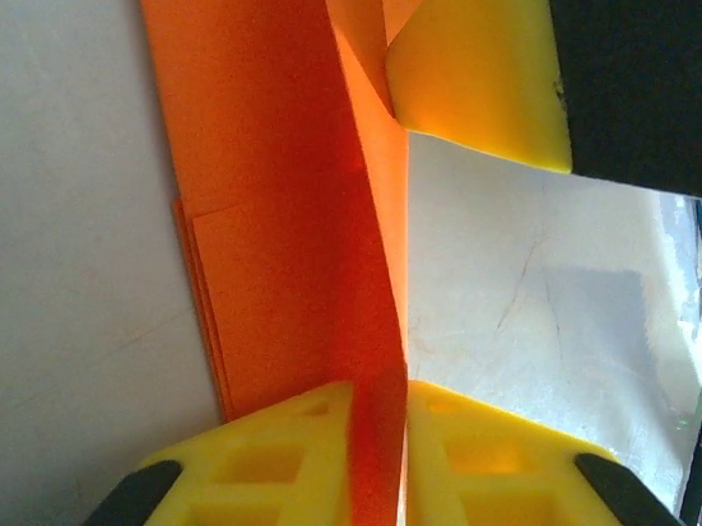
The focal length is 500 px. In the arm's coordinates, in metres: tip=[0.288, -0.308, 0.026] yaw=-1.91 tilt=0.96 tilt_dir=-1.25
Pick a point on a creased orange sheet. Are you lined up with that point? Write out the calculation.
Creased orange sheet: at (272, 13)
Going straight down, the gripper lands at: (375, 406)
Error right in the picture ≈ -0.020 m
Error up in the picture ≈ 0.071 m
Picture right, in the arm's axes = (cos(yaw), sin(yaw)) = (cos(-1.91), sin(-1.91)) = (-0.333, -0.943)
Picture up, in the arm's axes = (-sin(yaw), cos(yaw)) = (0.943, -0.333)
Move = error right × picture right + error up × picture up = -0.020 × (-0.333, -0.943) + 0.071 × (0.943, -0.333) = (0.074, -0.005) m
Goal = tip + move = (0.288, -0.308) + (0.074, -0.005) = (0.362, -0.313) m
Distance to move = √(0.074² + (-0.005)²) = 0.074 m
Lined up (within 0.02 m)? 0.074 ≥ 0.02, so no
